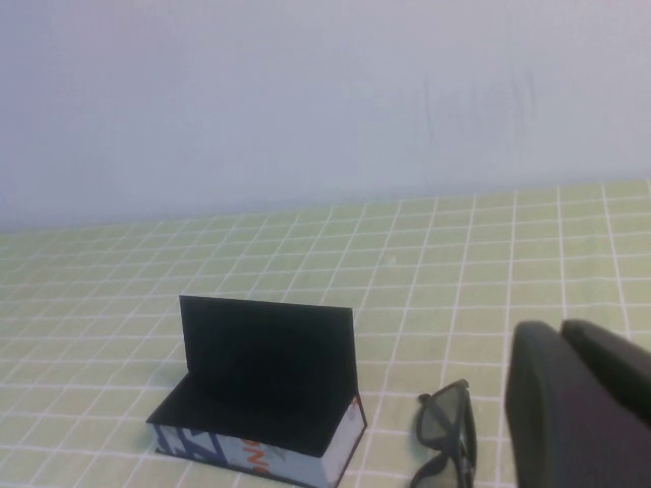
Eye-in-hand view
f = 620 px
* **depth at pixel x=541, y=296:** 23.2 inches
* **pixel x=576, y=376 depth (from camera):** 3.5 inches
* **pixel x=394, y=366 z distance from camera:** 21.9 inches
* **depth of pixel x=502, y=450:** 17.7 inches
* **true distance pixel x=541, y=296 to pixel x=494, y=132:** 9.1 inches
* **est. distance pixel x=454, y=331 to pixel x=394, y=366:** 2.7 inches
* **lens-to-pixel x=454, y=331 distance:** 22.7 inches
